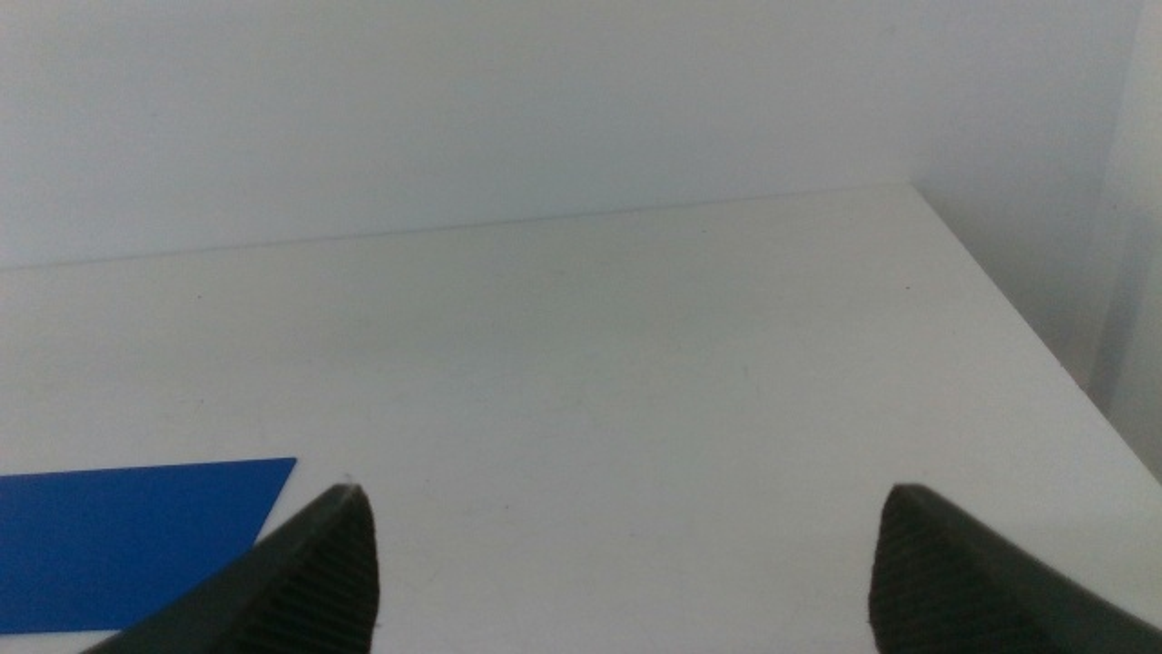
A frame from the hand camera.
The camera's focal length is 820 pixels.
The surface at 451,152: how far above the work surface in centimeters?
6.2 centimetres
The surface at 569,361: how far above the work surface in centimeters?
0.0 centimetres
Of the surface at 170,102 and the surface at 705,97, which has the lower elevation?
The surface at 705,97
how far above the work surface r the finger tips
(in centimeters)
16.3 centimetres
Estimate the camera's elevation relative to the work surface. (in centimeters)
25.1 centimetres
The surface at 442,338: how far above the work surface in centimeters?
0.0 centimetres
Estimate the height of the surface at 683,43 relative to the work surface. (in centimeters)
12.3 centimetres
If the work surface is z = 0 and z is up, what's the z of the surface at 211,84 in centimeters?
12.9 centimetres
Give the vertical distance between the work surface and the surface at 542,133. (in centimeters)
6.9 centimetres
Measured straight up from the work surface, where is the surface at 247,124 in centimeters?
9.7 centimetres
